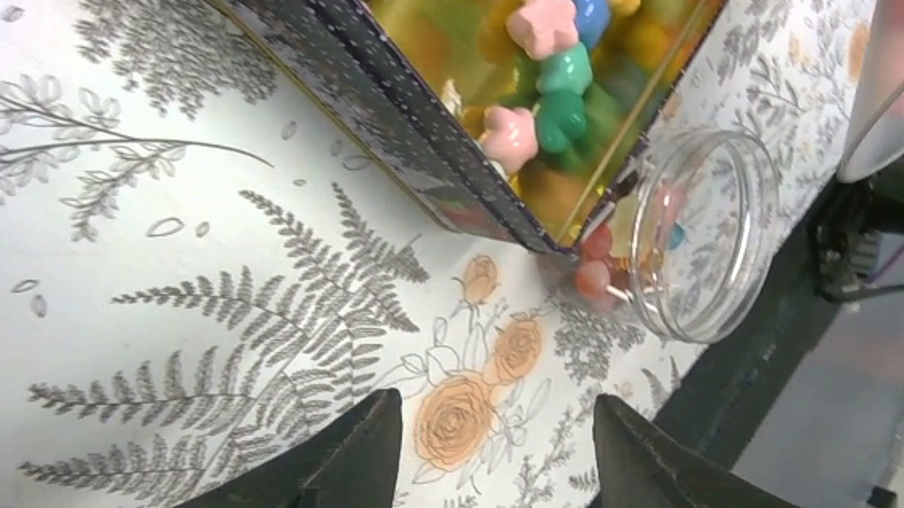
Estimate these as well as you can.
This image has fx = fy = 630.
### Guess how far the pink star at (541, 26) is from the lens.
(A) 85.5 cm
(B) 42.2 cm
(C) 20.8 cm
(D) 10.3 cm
C

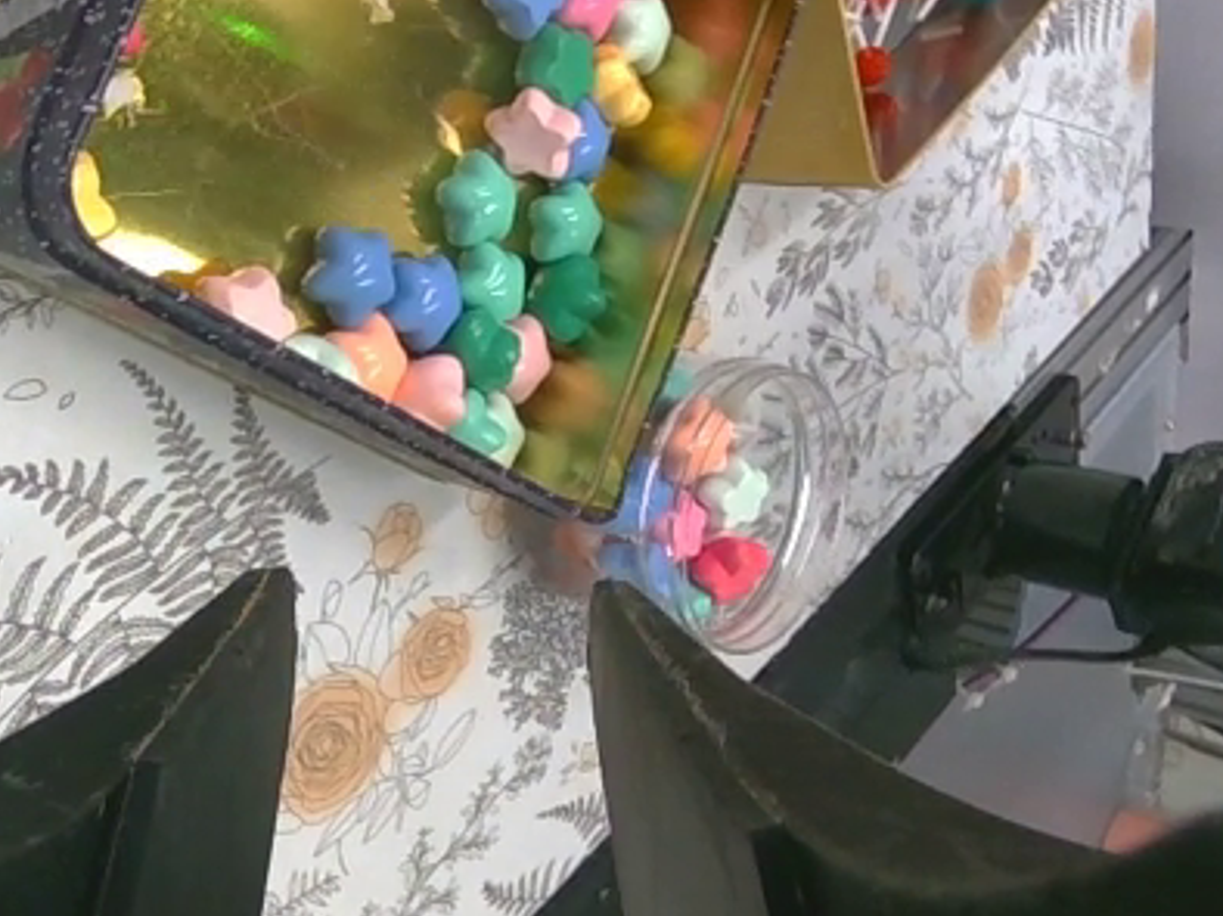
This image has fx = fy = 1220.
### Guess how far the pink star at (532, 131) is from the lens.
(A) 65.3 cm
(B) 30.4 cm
B

